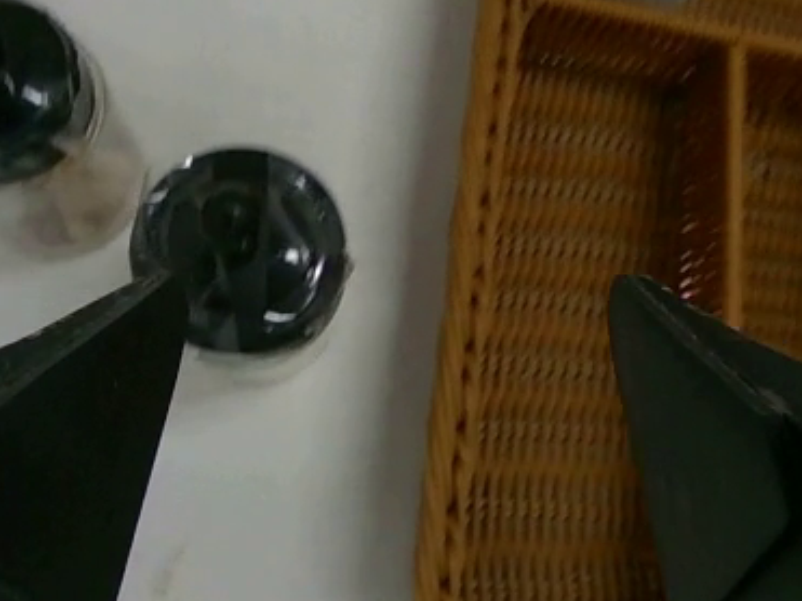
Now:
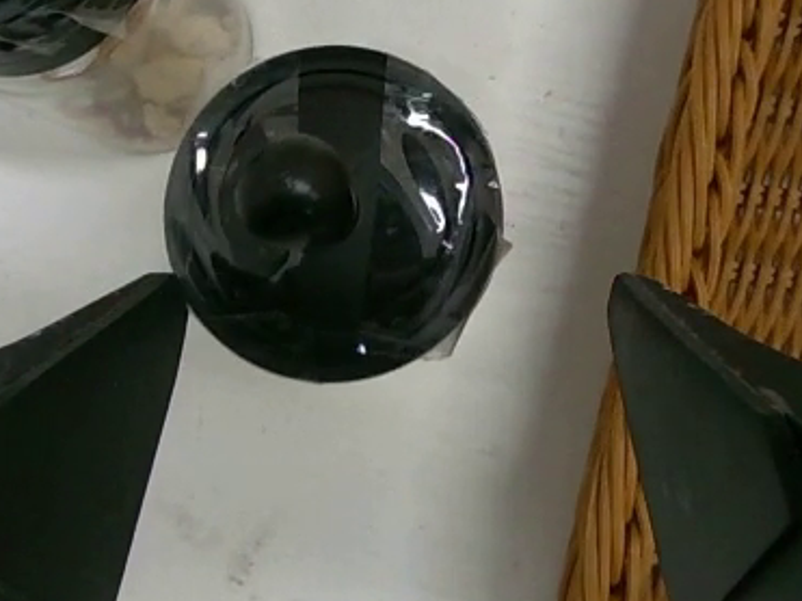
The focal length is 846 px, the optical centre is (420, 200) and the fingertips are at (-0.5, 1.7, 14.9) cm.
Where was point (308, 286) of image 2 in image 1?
[229, 292]
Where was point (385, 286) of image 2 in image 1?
[279, 290]
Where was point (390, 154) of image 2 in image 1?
[275, 208]
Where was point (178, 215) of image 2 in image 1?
[140, 255]
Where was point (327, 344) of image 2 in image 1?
[245, 328]
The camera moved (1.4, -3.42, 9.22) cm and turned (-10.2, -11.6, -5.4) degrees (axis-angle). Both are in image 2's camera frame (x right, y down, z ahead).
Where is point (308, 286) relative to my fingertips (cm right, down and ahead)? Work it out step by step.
Same point in image 1: (229, 292)
Lens distortion: small
With the camera's turn undone = (229, 292) rotated by (10.2, 11.6, 5.4) degrees = (403, 130)
Parallax in y = 130 - 286 = -156 px
Pixels from centre = 130 - 200 = -70 px
Depth = (focal length * move down - pixels from centre * move ahead) / parallax = (846 * (-3.42) - (-70) * 9.22) / (-156) = (-2893.32 - (-645.4)) / (-156) = -2247.92 / (-156) = 14.4 cm
Right of the camera = (x - centre x) * depth / focal length = (308 - 420) * 14.4 / 846 = -1.9 cm
Down from the camera = (y - centre y) * depth / focal length = (286 - 200) * 14.4 / 846 = 1.5 cm
From the fingertips = (right, down, depth) - fingertips = (-1.9, 1.5, 14.4) - (-0.5, 1.7, 14.9) = (-1.4, -0.2, -0.5) cm
Between the fingers? yes
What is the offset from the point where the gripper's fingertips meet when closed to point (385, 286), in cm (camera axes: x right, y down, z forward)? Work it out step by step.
Same point in image 1: (279, 290)
Lens distortion: small
With the camera's turn undone = (279, 290) rotated by (10.2, 11.6, 5.4) degrees = (451, 133)
Parallax in y = 133 - 286 = -153 px
Pixels from centre = 133 - 200 = -67 px
Depth = (focal length * move down - pixels from centre * move ahead) / parallax = (846 * (-3.42) - (-67) * 9.22) / (-153) = (-2893.32 - (-617.74)) / (-153) = -2275.58 / (-153) = 14.9 cm
Right of the camera = (x - centre x) * depth / focal length = (385 - 420) * 14.9 / 846 = -0.6 cm
Down from the camera = (y - centre y) * depth / focal length = (286 - 200) * 14.9 / 846 = 1.5 cm
From the fingertips = (right, down, depth) - fingertips = (-0.6, 1.5, 14.9) - (-0.5, 1.7, 14.9) = (-0.1, -0.2, 0.0) cm
Between the fingers? yes
